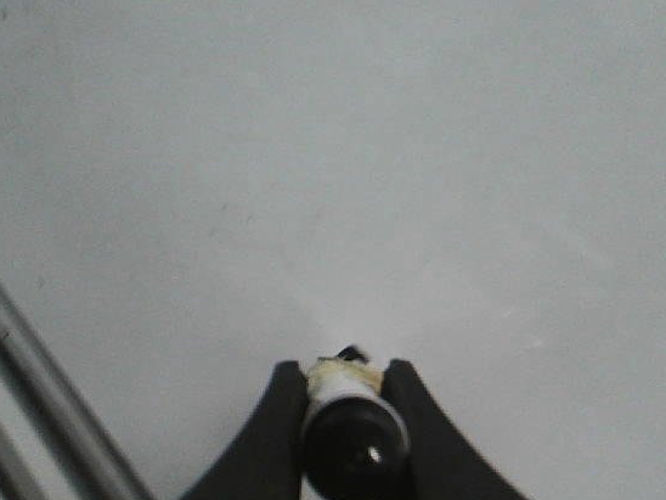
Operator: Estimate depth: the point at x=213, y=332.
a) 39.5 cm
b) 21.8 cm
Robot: b) 21.8 cm
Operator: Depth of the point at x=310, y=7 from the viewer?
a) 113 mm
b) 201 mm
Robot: b) 201 mm
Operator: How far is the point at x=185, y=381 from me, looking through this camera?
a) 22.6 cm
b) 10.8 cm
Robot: a) 22.6 cm
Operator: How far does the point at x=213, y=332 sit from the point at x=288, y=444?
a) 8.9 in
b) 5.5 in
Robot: b) 5.5 in
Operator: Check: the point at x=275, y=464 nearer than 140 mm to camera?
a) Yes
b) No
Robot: a) Yes
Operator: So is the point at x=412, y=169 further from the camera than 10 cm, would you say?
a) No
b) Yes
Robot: b) Yes
